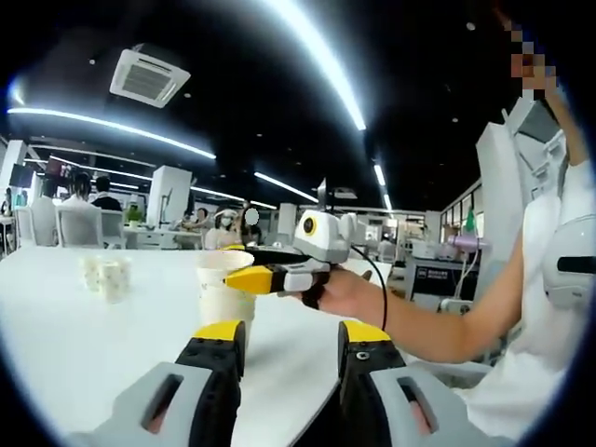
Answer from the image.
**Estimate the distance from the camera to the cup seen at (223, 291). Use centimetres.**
19.4

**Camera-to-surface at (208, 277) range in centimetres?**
19.2

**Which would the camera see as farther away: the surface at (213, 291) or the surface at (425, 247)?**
surface at (425, 247)

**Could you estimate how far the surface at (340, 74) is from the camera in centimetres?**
149.4

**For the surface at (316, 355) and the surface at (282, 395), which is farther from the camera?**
surface at (316, 355)

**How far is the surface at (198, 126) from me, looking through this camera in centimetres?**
287.3

